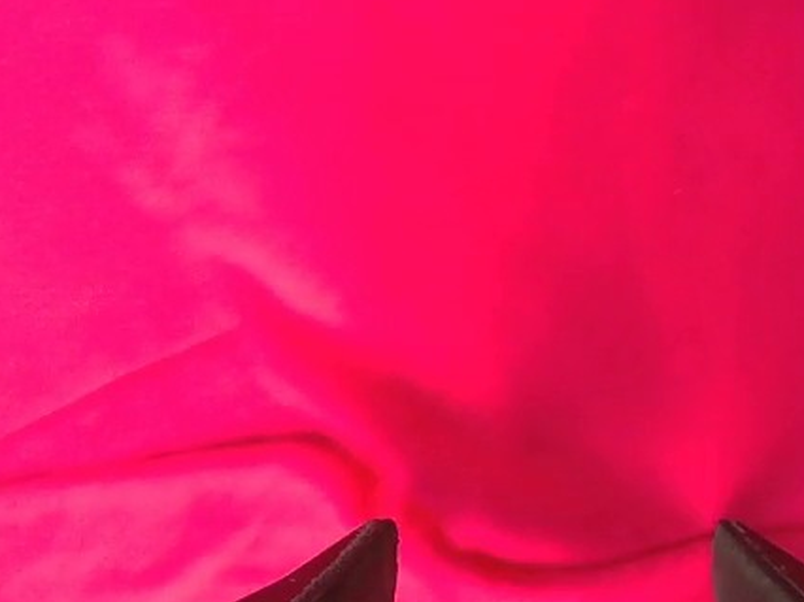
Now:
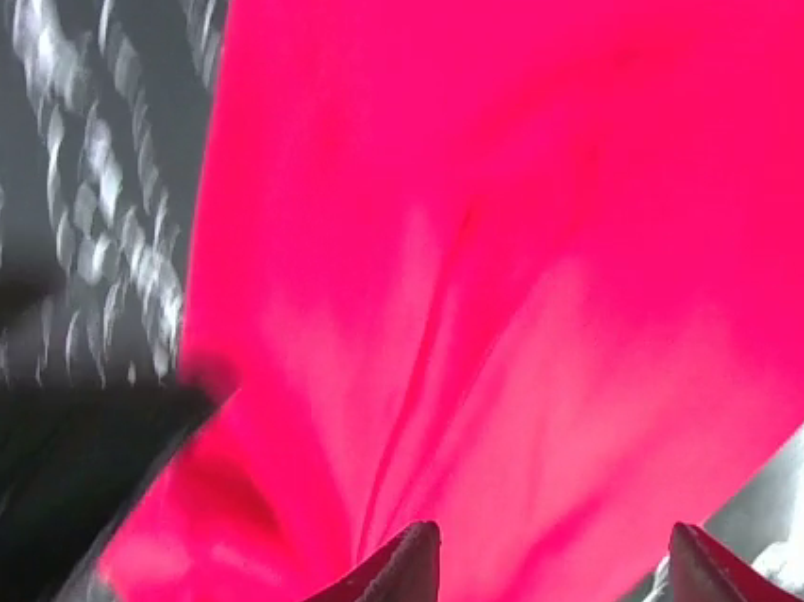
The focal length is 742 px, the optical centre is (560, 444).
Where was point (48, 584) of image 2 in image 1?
moved
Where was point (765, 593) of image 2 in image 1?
on the gripper
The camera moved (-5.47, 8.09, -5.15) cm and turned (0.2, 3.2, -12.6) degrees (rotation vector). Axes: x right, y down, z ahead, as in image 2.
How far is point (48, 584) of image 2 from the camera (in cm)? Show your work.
In image 1: it moved, so can't triangulate
Estimated depth ≈ 16.0 cm
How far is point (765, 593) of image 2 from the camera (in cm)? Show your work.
In image 1: it moves with the camera, so can't triangulate
Estimated depth ≈ 10.3 cm
